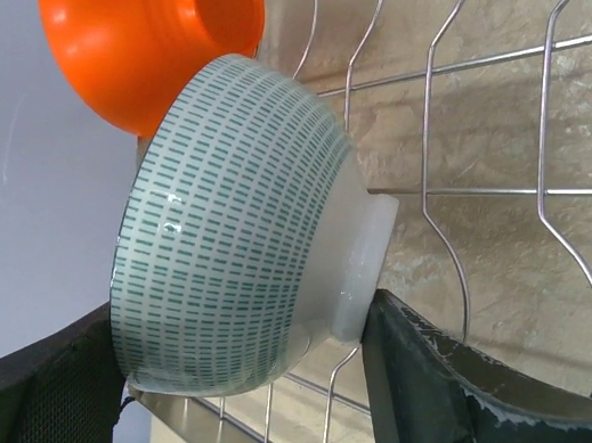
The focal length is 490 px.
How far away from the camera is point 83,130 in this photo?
403mm

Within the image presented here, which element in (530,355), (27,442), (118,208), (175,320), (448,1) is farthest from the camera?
(118,208)

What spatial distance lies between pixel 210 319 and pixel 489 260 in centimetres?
13.1

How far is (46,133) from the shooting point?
15.15 inches

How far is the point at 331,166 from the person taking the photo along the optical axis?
0.124 meters

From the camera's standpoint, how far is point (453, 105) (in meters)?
0.213

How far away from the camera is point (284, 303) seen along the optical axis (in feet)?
0.386

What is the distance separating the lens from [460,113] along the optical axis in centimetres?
21.1

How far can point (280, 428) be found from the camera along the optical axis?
11.61 inches

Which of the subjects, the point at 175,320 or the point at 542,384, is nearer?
the point at 542,384

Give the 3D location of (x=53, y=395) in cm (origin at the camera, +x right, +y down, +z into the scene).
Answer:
(-4.4, 3.1, 8.6)

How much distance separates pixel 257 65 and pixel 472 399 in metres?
0.097

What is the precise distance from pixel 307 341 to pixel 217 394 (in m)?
0.027

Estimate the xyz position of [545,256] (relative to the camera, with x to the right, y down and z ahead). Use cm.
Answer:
(9.2, 1.3, 18.1)

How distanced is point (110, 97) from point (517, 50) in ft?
0.553

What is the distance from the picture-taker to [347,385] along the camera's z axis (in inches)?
10.03

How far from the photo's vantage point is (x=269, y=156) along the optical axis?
11.2cm

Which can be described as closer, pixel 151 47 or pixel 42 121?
pixel 151 47

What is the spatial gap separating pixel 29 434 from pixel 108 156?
1.222 feet

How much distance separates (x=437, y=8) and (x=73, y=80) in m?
0.163

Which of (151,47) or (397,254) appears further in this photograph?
(397,254)

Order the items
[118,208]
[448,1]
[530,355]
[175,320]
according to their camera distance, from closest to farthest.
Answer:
[175,320] → [530,355] → [448,1] → [118,208]

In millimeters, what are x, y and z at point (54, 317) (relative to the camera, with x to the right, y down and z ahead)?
(-203, 80, 403)
